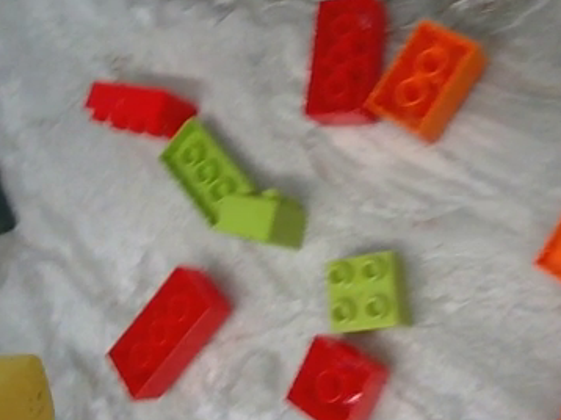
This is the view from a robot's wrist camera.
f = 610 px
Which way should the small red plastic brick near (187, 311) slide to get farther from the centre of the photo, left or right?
Left
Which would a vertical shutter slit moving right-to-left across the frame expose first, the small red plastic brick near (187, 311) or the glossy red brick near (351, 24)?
The glossy red brick
